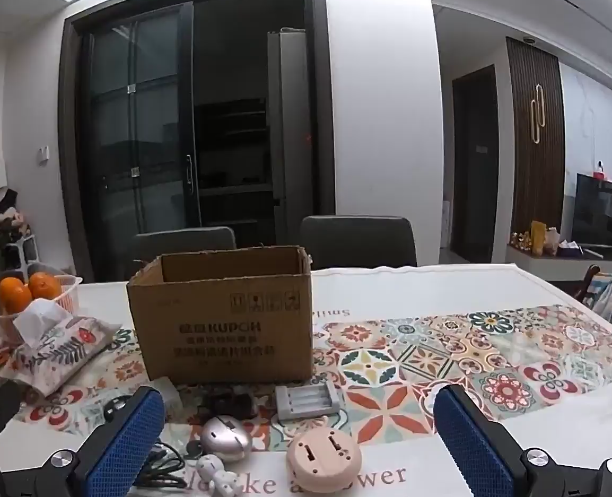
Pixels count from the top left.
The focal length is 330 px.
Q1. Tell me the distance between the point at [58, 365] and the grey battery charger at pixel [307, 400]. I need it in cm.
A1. About 38.2 centimetres

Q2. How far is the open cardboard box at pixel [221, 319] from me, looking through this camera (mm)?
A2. About 380 millimetres

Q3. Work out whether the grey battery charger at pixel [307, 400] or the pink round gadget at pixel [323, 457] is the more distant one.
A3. The grey battery charger

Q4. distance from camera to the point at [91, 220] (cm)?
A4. About 170.3 centimetres

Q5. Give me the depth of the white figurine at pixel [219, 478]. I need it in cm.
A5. About 23.6 centimetres

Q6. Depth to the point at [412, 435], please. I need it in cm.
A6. About 30.5 centimetres

